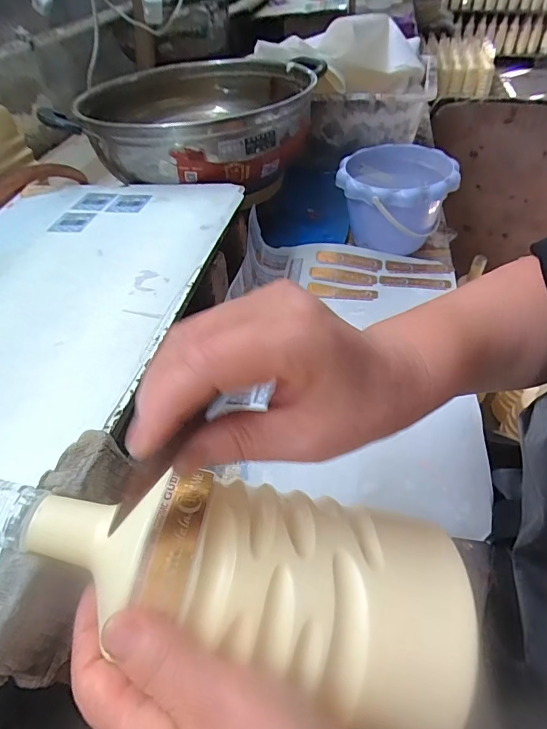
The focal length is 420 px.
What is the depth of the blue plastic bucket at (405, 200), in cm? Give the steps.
Edge pixels: (335, 183), (460, 183)
Actual size ≈ 18.0 cm
Size in the image = 460 − 335 = 125 px
Depth = focal length × actual size / size in the image = 420 × 18.0 / 125 = 60.5 cm
